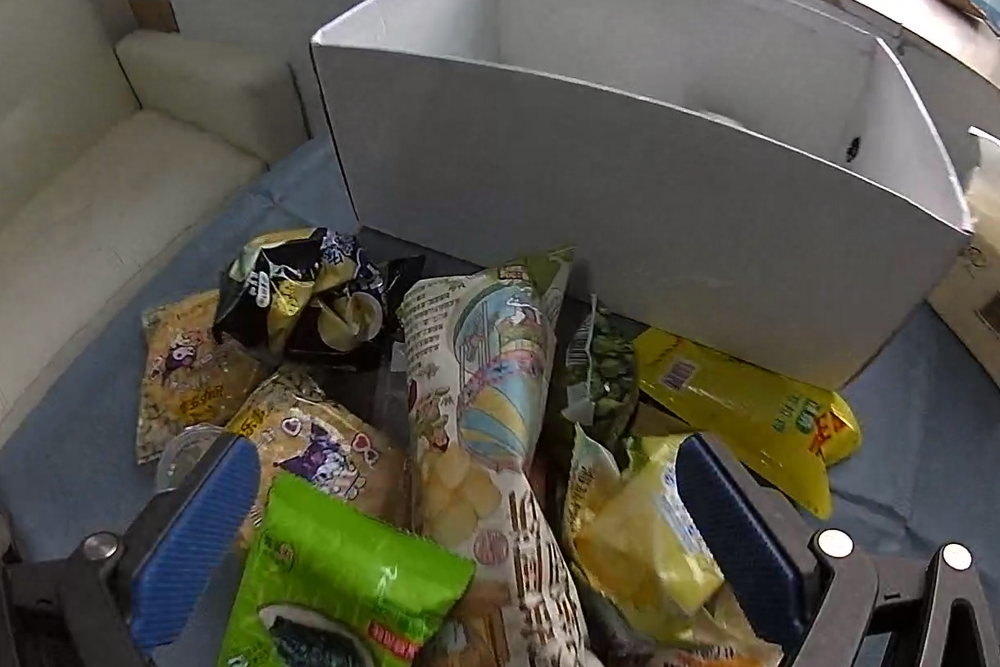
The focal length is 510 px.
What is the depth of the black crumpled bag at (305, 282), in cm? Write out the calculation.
Physical size ≈ 5.6 cm
Endpoints: (298, 360), (310, 229)
Apparent size = √((310 − 298)² + (360 − 229)²) = 132 px
Distance from the camera = focal length × physical size ÷ apparent size = 510 × 5.6 ÷ 132 = 21.6 cm
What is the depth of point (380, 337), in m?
0.229
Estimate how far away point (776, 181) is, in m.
0.148
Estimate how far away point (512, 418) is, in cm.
14.4
